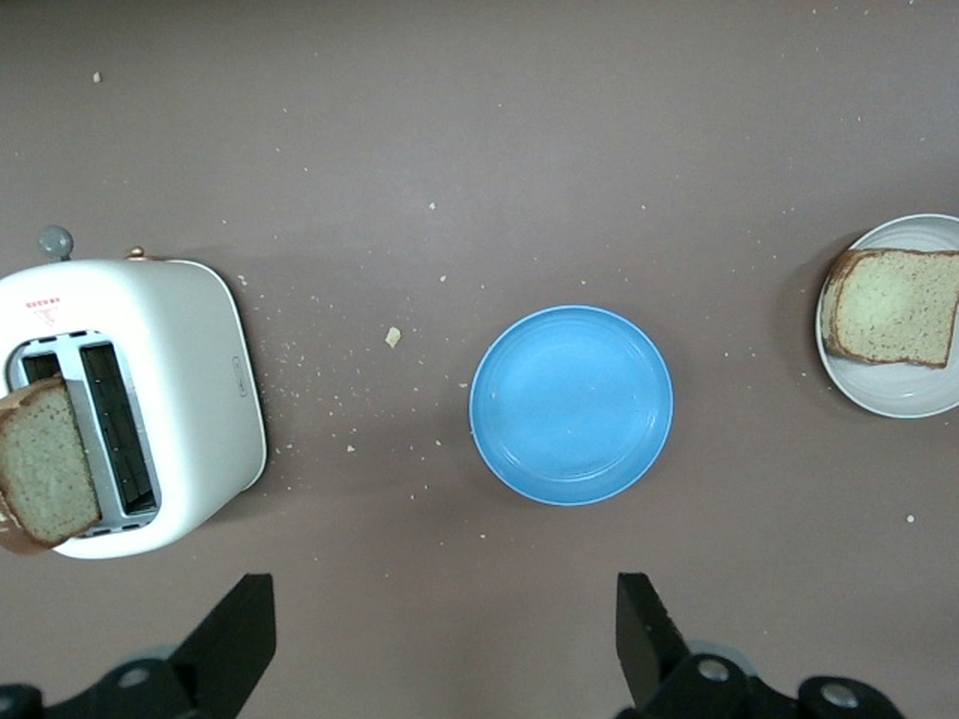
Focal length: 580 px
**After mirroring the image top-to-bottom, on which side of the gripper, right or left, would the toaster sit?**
left

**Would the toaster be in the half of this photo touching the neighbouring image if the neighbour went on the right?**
no

